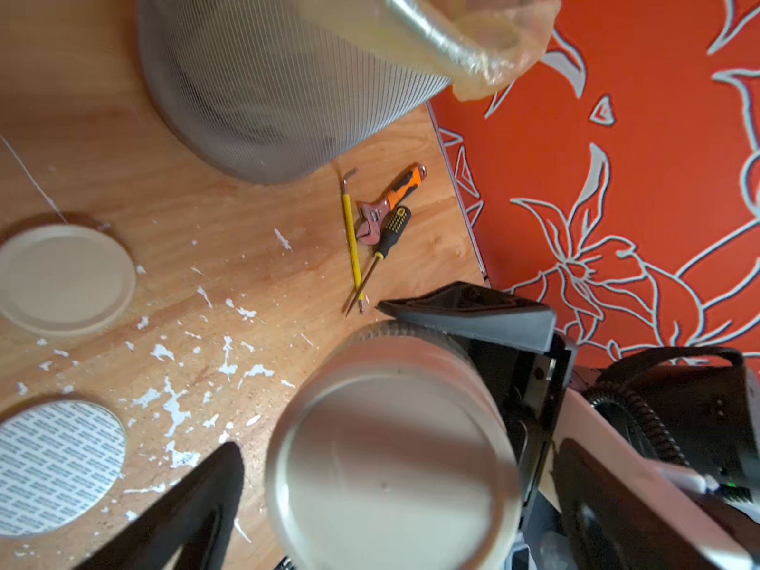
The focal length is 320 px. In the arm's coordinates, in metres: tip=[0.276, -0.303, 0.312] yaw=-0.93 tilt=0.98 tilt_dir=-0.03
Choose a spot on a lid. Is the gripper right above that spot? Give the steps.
Lid: pixel (62, 278)
Where the gripper would land: (185, 390)
Error right in the picture: about -0.095 m
Error up in the picture: about 0.083 m
Picture right, in the arm's axes = (cos(yaw), sin(yaw)) = (cos(-0.93), sin(-0.93)) = (0.598, -0.802)
Picture up, in the arm's axes = (-sin(yaw), cos(yaw)) = (0.802, 0.598)
Move = error right * picture right + error up * picture up = -0.095 * (0.598, -0.802) + 0.083 * (0.802, 0.598) = (0.010, 0.126) m
New position = tip + move = (0.276, -0.303) + (0.010, 0.126) = (0.286, -0.177) m
Distance to move = sqrt(0.010^2 + 0.126^2) = 0.126 m
Lined up (within 0.02 m)? 0.126 >= 0.02, so no
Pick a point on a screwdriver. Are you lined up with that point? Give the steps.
Screwdriver: pixel (394, 224)
Where the gripper would land: (185, 390)
Error right in the picture: about 0.240 m
Error up in the picture: about 0.213 m
Picture right, in the arm's axes = (cos(yaw), sin(yaw)) = (cos(-0.93), sin(-0.93)) = (0.598, -0.802)
Picture up, in the arm's axes = (-sin(yaw), cos(yaw)) = (0.802, 0.598)
Move = error right * picture right + error up * picture up = 0.240 * (0.598, -0.802) + 0.213 * (0.802, 0.598) = (0.314, -0.065) m
New position = tip + move = (0.276, -0.303) + (0.314, -0.065) = (0.590, -0.368) m
Distance to move = sqrt(0.314^2 + (-0.065)^2) = 0.321 m
Lined up (within 0.02 m)? 0.321 >= 0.02, so no
